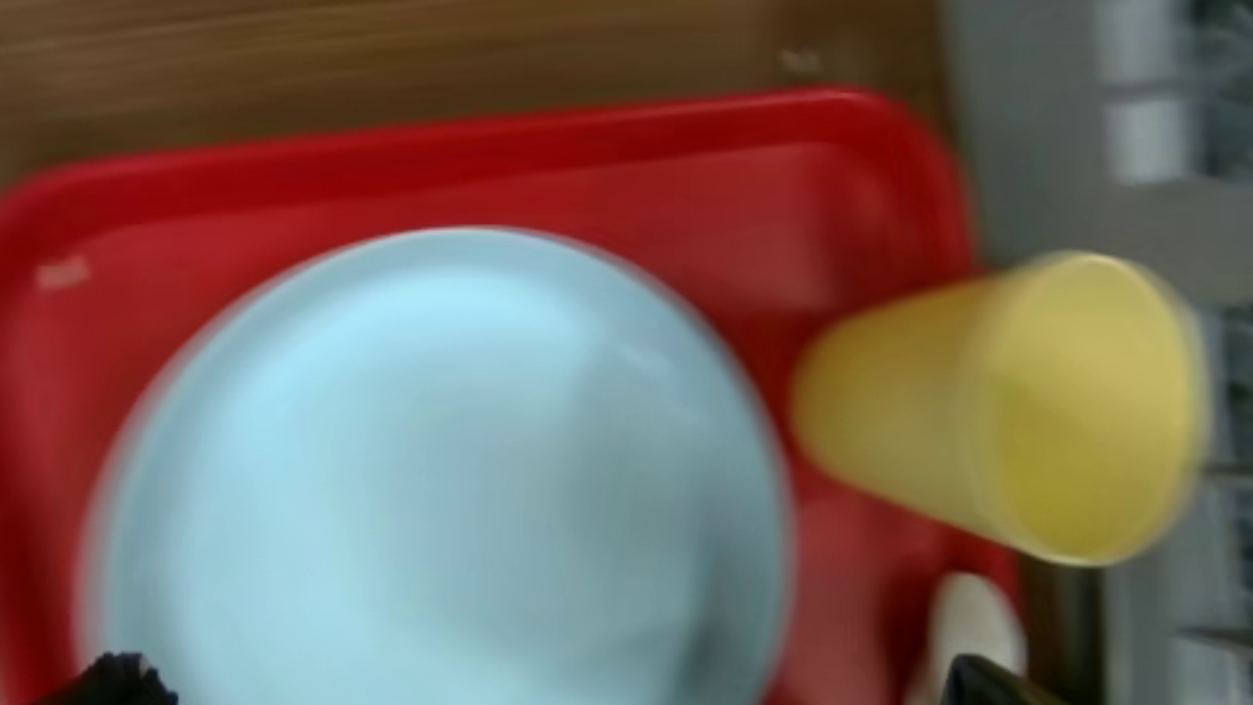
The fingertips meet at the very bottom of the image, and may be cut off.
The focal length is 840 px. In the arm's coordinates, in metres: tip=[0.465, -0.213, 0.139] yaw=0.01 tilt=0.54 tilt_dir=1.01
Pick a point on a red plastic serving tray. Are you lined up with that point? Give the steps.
Red plastic serving tray: at (776, 197)
Where the gripper would land: (392, 520)
Offset right in the picture ≈ 0.120 m
Offset up in the picture ≈ 0.100 m
Picture right, in the arm's axes = (cos(yaw), sin(yaw)) = (cos(0.01), sin(0.01)) = (1.000, 0.010)
Picture up, in the arm's axes = (-sin(yaw), cos(yaw)) = (-0.010, 1.000)
Move = offset right × picture right + offset up × picture up = 0.120 × (1.000, 0.010) + 0.100 × (-0.010, 1.000) = (0.119, 0.101) m
Target = tip + move = (0.465, -0.213) + (0.119, 0.101) = (0.584, -0.112) m
Length of the move = √(0.119² + 0.101²) = 0.156 m
Lined up (within 0.02 m)? 0.156 ≥ 0.02, so no
